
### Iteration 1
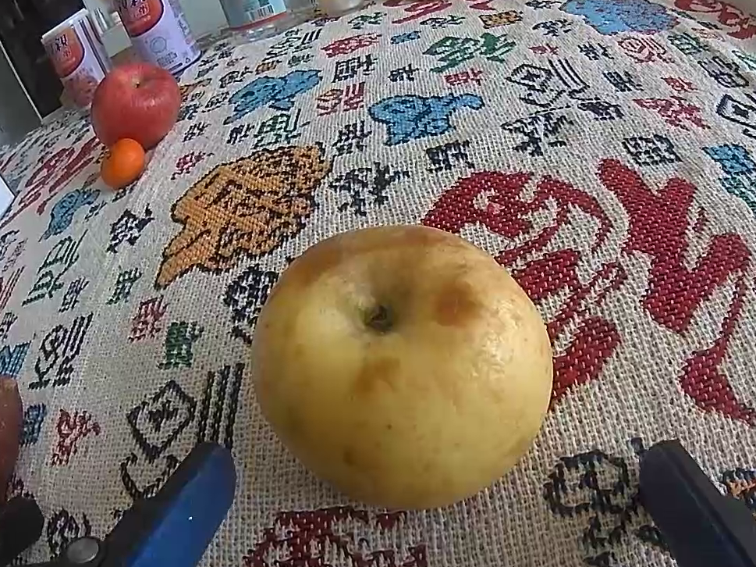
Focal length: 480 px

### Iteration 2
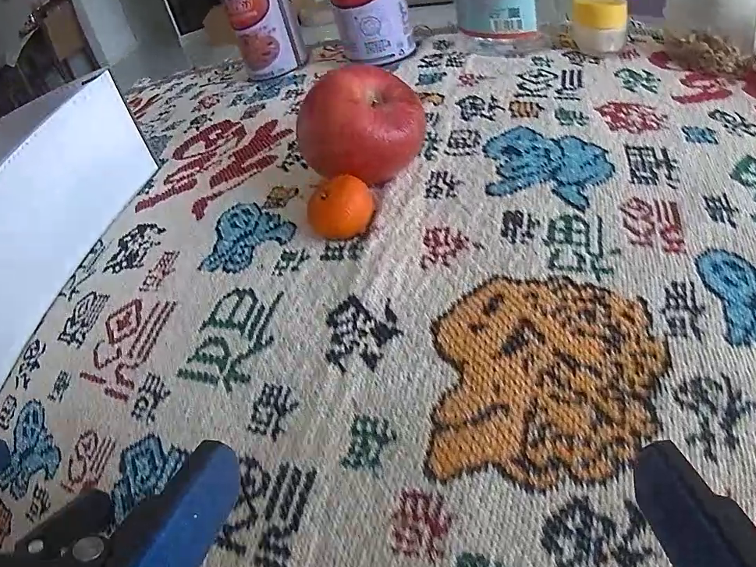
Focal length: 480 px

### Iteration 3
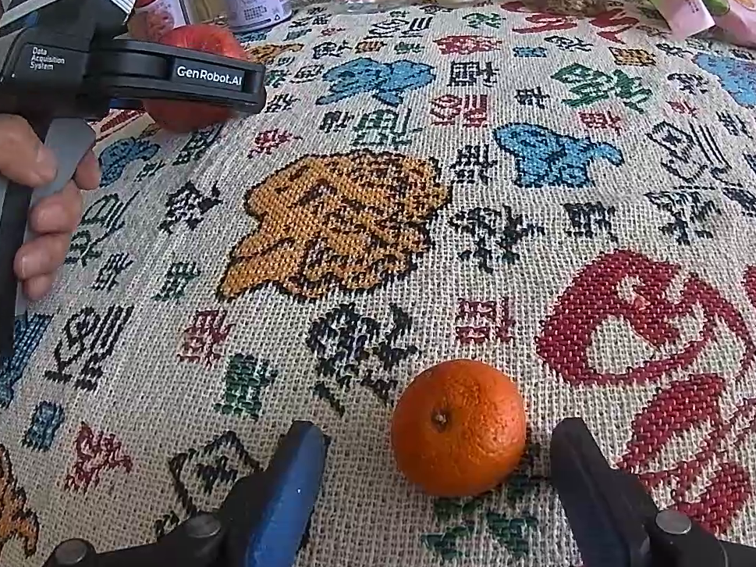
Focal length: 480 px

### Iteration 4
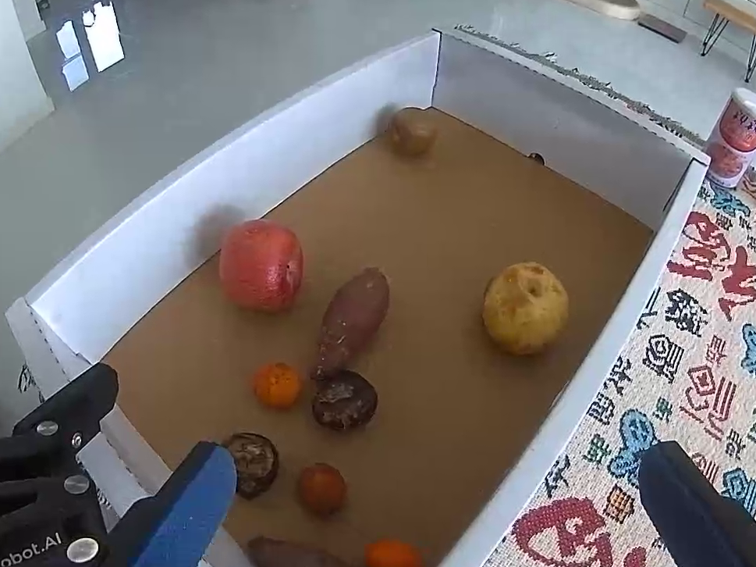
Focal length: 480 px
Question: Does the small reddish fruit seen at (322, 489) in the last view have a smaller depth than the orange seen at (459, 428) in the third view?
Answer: no

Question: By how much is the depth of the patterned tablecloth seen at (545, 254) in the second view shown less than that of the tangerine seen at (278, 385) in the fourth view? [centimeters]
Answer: 9.6 centimetres

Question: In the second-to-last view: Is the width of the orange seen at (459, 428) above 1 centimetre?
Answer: yes

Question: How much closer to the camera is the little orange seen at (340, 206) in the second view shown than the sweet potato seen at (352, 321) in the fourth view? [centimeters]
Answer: 10.0 centimetres

